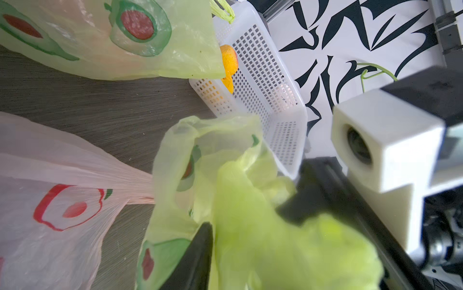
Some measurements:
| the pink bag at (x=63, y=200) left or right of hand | Left. |
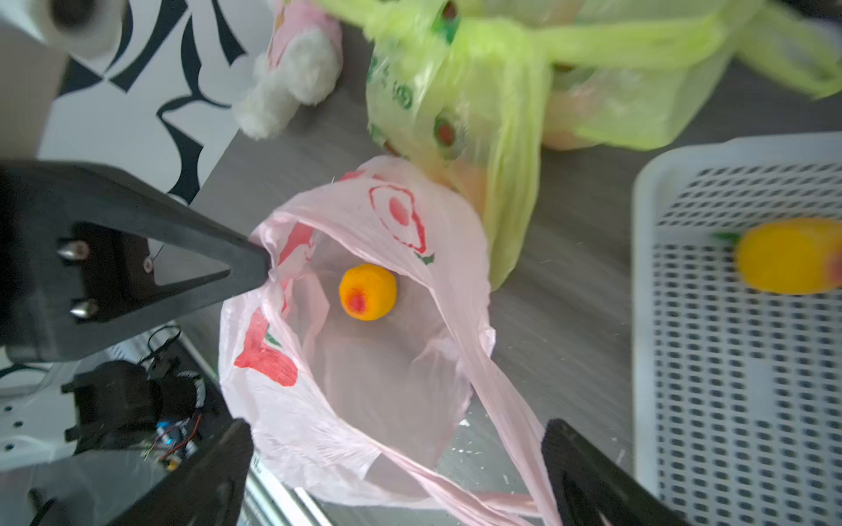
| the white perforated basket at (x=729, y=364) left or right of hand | Right. |
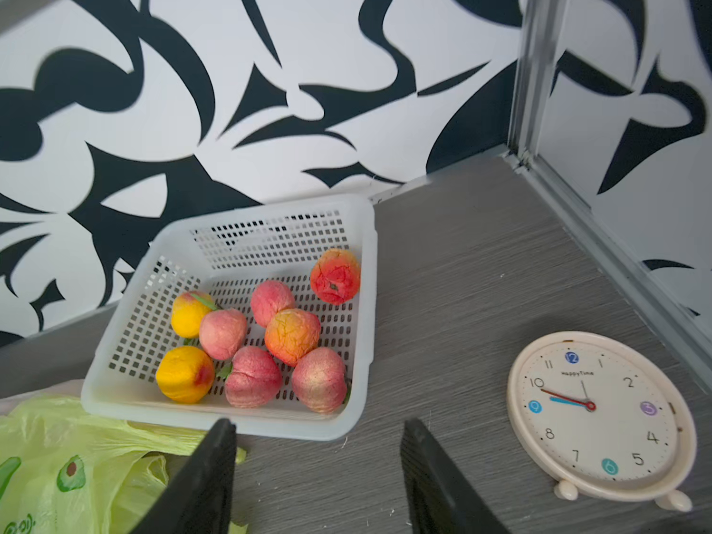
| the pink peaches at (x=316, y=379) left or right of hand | Left. |
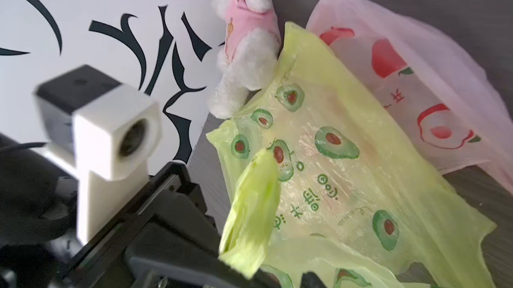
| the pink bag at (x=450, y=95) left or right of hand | Right. |
